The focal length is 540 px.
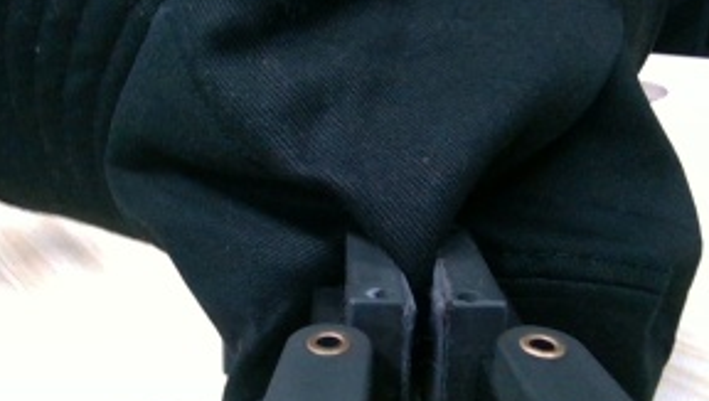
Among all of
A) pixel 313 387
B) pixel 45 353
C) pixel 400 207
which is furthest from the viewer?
pixel 45 353

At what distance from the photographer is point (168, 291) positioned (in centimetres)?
33.6

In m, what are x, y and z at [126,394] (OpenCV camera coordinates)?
(-0.118, 0.101, 0.271)

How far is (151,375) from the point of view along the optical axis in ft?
0.915

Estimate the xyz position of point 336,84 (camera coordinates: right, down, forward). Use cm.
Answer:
(-0.3, -1.9, 9.1)

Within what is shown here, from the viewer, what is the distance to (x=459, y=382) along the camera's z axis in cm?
7.8

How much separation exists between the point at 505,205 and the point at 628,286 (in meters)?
0.026

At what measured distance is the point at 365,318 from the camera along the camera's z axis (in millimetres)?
77

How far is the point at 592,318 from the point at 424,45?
0.194 ft

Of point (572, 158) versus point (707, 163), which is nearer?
point (572, 158)

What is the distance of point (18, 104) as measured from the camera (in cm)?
16.0

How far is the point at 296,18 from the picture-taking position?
92 mm

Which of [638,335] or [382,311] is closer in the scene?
[382,311]

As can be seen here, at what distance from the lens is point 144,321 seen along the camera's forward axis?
0.316 metres

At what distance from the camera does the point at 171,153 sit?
100mm

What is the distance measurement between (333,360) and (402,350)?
0.052 ft

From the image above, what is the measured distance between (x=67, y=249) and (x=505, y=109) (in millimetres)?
399

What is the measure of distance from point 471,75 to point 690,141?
13.41 inches

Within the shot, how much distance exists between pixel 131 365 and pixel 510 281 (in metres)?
0.250

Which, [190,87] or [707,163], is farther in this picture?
[707,163]

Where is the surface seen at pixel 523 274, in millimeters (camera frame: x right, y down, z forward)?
(32, 14, 101)

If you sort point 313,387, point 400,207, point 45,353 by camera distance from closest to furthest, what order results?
1. point 313,387
2. point 400,207
3. point 45,353

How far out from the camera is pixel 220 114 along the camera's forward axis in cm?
9.0
